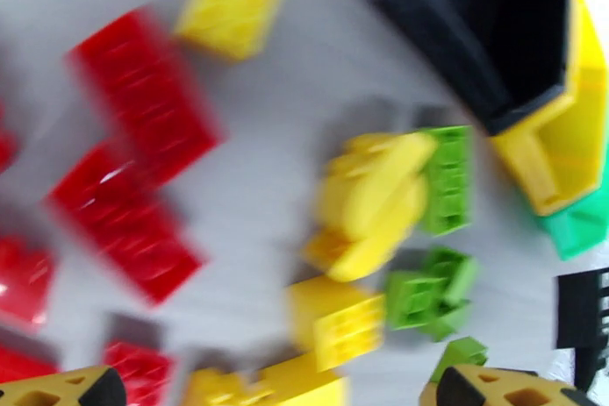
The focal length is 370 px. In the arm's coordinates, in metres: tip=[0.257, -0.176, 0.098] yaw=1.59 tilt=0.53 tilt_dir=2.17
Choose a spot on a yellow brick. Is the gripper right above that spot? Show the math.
Yellow brick: at (337, 319)
Going straight down, the gripper lands at: (188, 288)
Offset right in the picture ≈ 0.058 m
Offset up in the picture ≈ -0.012 m
Picture right, in the arm's axes = (cos(yaw), sin(yaw)) = (cos(1.59), sin(1.59)) = (-0.019, 1.000)
Picture up, in the arm's axes = (-sin(yaw), cos(yaw)) = (-1.000, -0.019)
Move = offset right × picture right + offset up × picture up = 0.058 × (-0.019, 1.000) + (-0.012) × (-1.000, -0.019) = (0.011, 0.058) m
New position = tip + move = (0.257, -0.176) + (0.011, 0.058) = (0.268, -0.118) m
Distance to move = √(0.011² + 0.058²) = 0.059 m
Lined up (within 0.02 m)? 0.059 ≥ 0.02, so no
